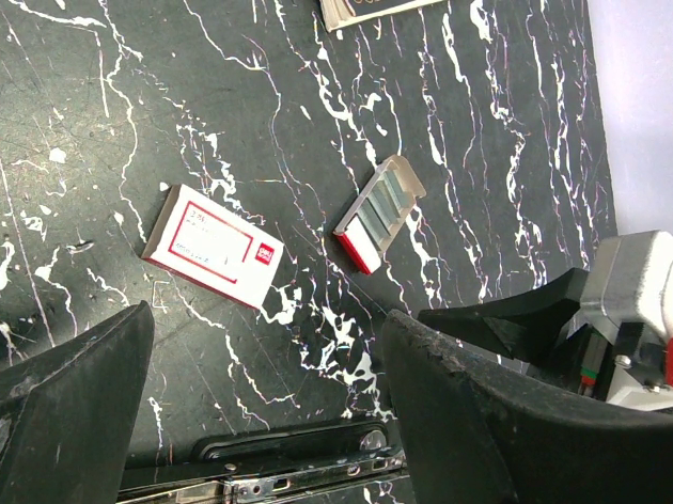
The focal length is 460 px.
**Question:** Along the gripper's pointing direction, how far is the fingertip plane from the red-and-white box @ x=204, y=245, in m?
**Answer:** 0.068 m

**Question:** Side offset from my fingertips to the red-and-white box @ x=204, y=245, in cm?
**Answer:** 3.0 cm left

